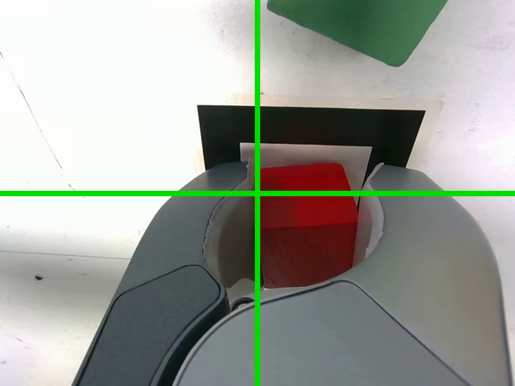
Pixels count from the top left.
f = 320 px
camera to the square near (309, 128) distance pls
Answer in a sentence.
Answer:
The depth at the square near (309, 128) is 0.140 meters.
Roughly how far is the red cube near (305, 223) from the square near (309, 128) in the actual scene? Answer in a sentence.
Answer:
The real-world distance between the red cube near (305, 223) and the square near (309, 128) is approximately 0.046 meters.
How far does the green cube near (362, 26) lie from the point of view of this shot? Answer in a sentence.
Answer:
Measured from the camera, the green cube near (362, 26) is 0.077 meters away.
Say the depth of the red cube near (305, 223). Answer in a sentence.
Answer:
The red cube near (305, 223) lies at roughly 0.119 meters from the camera.
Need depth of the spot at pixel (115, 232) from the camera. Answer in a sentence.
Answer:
The image puts the spot at pixel (115, 232) at a depth of 0.194 meters.
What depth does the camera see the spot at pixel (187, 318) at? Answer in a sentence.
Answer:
Looking through the camera, the spot at pixel (187, 318) is about 0.065 meters away.
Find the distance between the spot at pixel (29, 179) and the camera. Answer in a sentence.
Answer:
The spot at pixel (29, 179) appears at a camera distance of 0.171 meters.
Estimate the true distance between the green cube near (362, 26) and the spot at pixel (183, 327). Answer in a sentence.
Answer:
From the green cube near (362, 26) to the spot at pixel (183, 327) it is 0.081 meters.
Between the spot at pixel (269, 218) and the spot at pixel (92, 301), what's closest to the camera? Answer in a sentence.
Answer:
Between the spot at pixel (269, 218) and the spot at pixel (92, 301), the one more in the foreground is the spot at pixel (269, 218).
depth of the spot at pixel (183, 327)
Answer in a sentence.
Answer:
The distance from the camera to the spot at pixel (183, 327) is 0.063 meters.
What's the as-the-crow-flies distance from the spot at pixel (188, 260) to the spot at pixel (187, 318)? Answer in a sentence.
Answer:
A straight line from the spot at pixel (188, 260) to the spot at pixel (187, 318) would be 0.016 meters long.
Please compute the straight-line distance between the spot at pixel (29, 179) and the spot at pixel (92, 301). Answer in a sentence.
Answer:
The distance from the spot at pixel (29, 179) to the spot at pixel (92, 301) is 0.123 meters.
